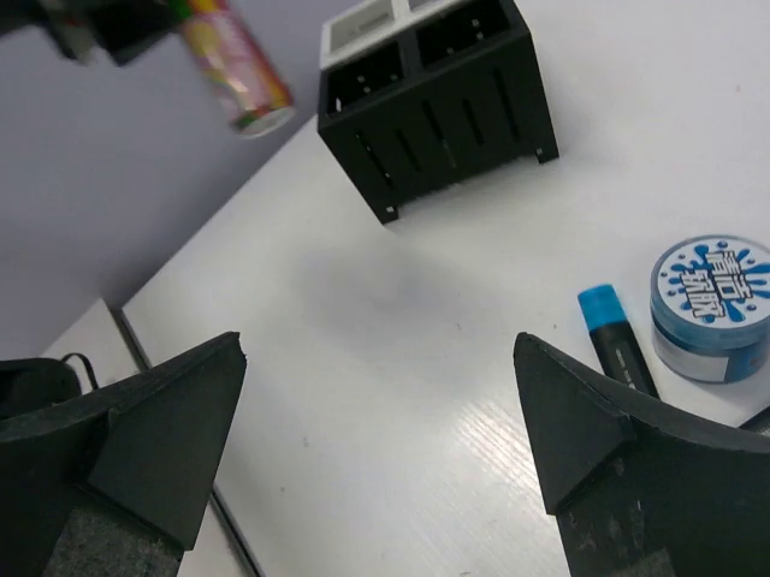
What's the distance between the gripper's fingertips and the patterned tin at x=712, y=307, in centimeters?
19.8 centimeters.

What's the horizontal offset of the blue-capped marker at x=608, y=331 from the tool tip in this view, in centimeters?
Right: 14.9 centimeters.

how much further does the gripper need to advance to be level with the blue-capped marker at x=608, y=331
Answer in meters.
0.100 meters.

